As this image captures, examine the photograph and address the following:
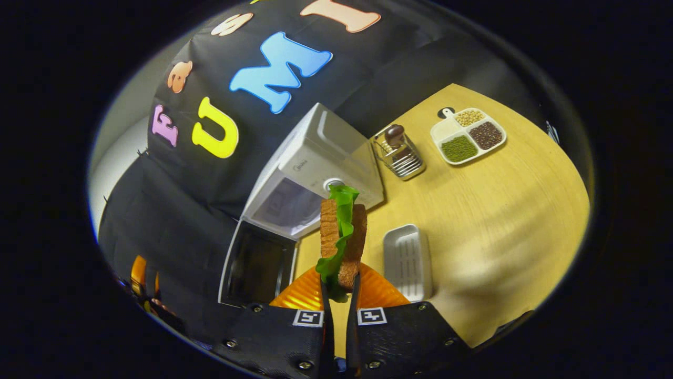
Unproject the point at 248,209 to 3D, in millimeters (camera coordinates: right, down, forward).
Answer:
(-262, 54, 444)

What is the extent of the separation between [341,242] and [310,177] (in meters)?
0.22

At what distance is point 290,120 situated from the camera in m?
0.58

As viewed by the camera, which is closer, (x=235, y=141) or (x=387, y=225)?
(x=387, y=225)

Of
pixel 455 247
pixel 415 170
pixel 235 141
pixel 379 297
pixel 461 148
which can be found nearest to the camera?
pixel 379 297

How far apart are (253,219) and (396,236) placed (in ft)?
1.47

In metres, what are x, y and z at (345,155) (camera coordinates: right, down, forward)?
(0.016, -0.087, 0.336)

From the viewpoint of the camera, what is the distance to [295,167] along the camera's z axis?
0.969ft

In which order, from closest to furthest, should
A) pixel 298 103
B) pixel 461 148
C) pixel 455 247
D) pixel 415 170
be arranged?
pixel 455 247 → pixel 461 148 → pixel 415 170 → pixel 298 103

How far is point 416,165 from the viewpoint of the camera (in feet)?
1.08

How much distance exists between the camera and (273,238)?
0.54 m

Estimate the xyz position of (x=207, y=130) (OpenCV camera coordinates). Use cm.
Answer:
(-61.5, -33.5, 56.0)

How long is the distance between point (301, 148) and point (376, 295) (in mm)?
252

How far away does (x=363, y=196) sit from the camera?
1.183 ft

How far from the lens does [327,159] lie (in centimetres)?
28.8

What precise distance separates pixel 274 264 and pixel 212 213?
2.298 feet

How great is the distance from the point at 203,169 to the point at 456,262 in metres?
1.10

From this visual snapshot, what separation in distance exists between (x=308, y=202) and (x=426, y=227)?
40.6 cm

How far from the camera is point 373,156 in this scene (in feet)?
1.54

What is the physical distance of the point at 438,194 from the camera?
0.940 feet

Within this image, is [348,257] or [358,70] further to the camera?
[358,70]

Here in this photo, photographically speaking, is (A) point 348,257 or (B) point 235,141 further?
(B) point 235,141

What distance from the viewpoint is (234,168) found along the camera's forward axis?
0.73m
